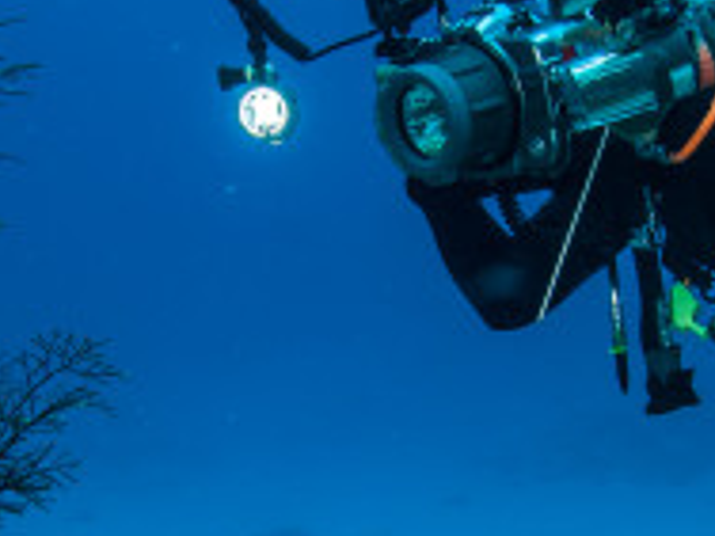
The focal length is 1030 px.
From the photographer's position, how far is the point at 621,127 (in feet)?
8.83

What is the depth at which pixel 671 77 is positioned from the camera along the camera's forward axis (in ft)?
8.75

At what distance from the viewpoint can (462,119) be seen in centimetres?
235

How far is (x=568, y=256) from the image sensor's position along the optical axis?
3179 millimetres

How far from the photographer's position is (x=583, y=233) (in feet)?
10.2

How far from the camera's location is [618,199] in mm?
3007

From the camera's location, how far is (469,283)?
3.22 m
